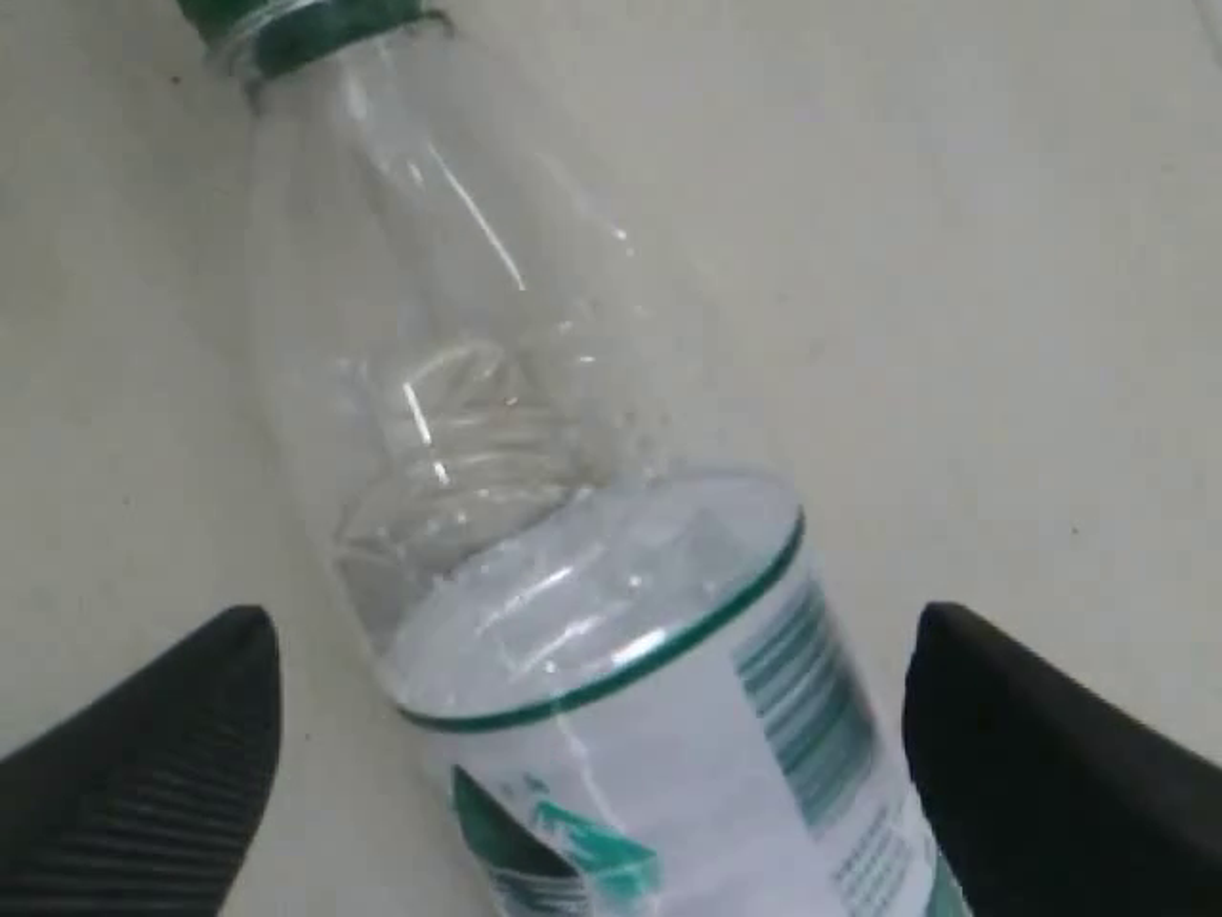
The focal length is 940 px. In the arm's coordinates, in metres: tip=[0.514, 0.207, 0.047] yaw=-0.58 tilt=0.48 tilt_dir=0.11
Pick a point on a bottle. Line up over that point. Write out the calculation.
Bottle: at (573, 572)
Where the gripper would land: (603, 670)
Error right in the image ≈ -0.005 m
Error up in the image ≈ 0.013 m
Image right, in the arm's axes = (cos(yaw), sin(yaw)) = (cos(-0.58), sin(-0.58)) = (0.836, -0.548)
Image up, in the arm's axes = (-sin(yaw), cos(yaw)) = (0.548, 0.836)
Move = error right * image right + error up * image up = -0.005 * (0.836, -0.548) + 0.013 * (0.548, 0.836) = (0.003, 0.014) m
Goal = tip + move = (0.514, 0.207) + (0.003, 0.014) = (0.517, 0.221) m
Length of the move = sqrt(0.003^2 + 0.014^2) = 0.014 m
Lined up before moving (within 0.02 m)? 0.014 < 0.02, so yes
